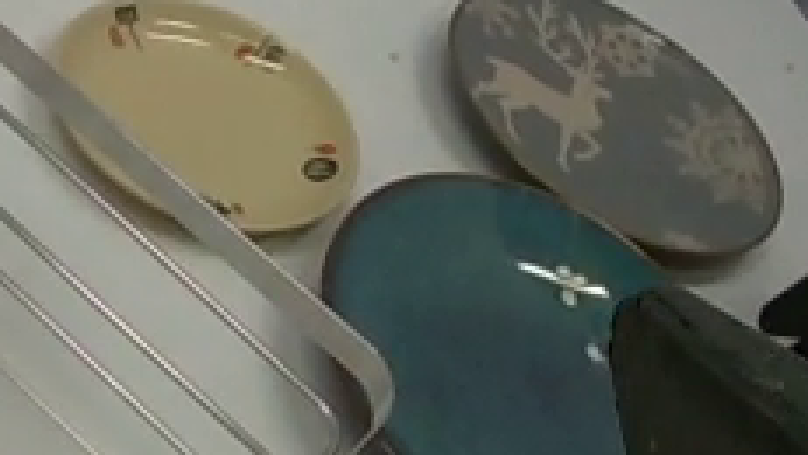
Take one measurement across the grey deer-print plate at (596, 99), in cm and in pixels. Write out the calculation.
Physical span ≈ 21.0 cm
Edge pixels: (456, 17), (774, 220)
Span in the image = √((774 - 456)² + (220 - 17)²) = 377 px
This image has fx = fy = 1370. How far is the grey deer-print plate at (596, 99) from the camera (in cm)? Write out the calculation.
Distance = focal length · physical span / span in the image = 1370 · 21.0 / 377 = 76.3 cm
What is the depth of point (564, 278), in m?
0.657
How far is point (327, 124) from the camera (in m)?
0.677
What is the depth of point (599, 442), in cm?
60.1
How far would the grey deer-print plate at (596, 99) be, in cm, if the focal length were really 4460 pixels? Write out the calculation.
Distance = focal length · physical span / span in the image = 4460 · 21.0 / 377 = 248.4 cm
